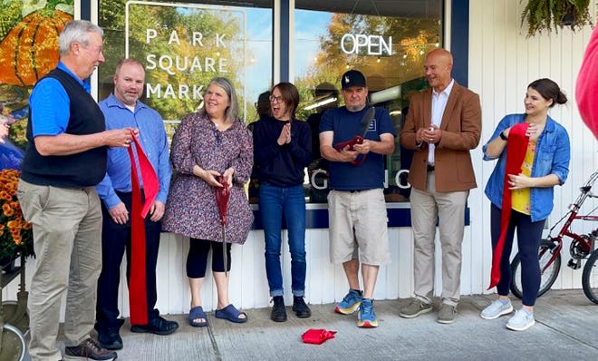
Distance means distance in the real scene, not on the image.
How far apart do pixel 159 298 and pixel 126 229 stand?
34.4 inches

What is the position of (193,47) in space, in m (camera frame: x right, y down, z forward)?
(-0.78, -0.98, 4.50)

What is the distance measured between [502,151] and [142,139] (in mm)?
2401

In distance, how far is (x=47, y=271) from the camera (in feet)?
9.91

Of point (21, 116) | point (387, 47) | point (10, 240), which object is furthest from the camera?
point (387, 47)

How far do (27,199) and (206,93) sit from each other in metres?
1.43

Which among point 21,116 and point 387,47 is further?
point 387,47

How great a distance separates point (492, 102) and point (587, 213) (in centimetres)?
129

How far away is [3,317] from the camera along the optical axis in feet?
10.5

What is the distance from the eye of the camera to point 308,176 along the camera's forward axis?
15.3 feet

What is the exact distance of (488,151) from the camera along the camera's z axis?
13.9 ft

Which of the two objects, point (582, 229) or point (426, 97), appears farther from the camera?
point (582, 229)

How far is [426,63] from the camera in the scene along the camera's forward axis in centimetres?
425

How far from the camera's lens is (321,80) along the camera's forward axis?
4738mm

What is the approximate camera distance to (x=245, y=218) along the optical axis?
13.4 ft

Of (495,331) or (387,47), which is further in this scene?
(387,47)

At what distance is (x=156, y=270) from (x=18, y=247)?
112 cm

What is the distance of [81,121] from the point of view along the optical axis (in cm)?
308

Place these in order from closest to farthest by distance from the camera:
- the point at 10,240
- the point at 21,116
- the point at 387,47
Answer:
the point at 10,240
the point at 21,116
the point at 387,47

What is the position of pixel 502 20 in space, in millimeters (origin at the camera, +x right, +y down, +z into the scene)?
(1654, -1300, 4941)

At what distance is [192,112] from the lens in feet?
14.3

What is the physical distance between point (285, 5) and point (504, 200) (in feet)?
6.97

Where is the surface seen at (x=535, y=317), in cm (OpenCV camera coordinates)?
(171, 100, 441)
